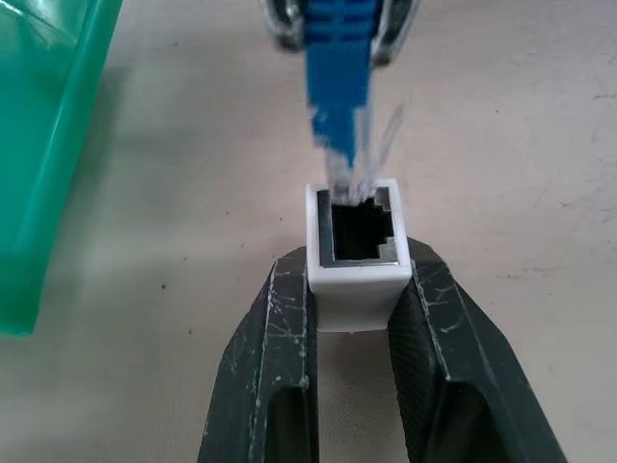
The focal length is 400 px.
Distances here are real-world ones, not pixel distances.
What's the spatial distance between the spot at (473, 370) and the spot at (424, 117)?
About 83 millimeters.
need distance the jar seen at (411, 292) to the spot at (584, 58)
No jar visible.
